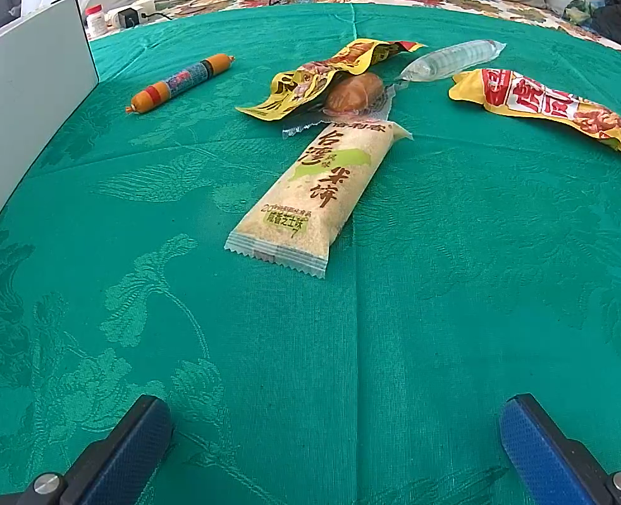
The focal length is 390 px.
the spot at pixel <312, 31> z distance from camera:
35 cm
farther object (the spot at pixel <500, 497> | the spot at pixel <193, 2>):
the spot at pixel <193, 2>
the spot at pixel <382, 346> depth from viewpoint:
12 cm
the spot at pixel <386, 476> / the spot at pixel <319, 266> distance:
8 cm
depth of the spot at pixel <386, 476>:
9 cm
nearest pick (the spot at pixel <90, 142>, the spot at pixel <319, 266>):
the spot at pixel <319, 266>
